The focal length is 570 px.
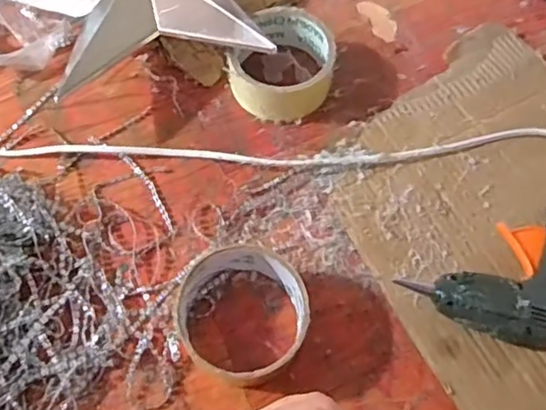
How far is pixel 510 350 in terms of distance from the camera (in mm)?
397

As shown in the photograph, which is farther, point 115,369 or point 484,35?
point 484,35

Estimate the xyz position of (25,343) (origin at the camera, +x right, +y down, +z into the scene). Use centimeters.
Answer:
(-16.2, 8.9, 37.2)

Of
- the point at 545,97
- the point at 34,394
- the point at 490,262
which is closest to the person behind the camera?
the point at 34,394

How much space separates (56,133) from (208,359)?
0.222 metres

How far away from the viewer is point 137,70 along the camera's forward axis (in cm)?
48.6

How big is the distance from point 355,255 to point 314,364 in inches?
3.20

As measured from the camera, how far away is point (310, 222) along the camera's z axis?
431 mm

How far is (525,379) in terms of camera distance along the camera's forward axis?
39.0cm

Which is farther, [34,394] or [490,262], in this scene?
[490,262]

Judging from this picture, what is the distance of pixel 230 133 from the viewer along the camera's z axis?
465mm

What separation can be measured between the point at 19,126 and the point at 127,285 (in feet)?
0.573

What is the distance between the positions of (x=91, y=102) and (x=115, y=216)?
110mm

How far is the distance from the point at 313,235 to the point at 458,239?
0.340ft

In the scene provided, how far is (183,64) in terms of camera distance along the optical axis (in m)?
0.485

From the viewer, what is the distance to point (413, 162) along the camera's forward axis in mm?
447

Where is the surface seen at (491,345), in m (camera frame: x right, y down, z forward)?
(0.144, 0.091, 0.397)

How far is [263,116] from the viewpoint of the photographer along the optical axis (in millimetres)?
463

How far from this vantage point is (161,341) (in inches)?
15.47

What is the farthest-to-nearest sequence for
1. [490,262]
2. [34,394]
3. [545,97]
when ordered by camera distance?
[545,97]
[490,262]
[34,394]

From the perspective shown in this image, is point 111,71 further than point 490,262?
Yes

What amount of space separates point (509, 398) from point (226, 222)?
218mm

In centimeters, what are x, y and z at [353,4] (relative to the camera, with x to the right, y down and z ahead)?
(7.4, -18.8, 52.4)
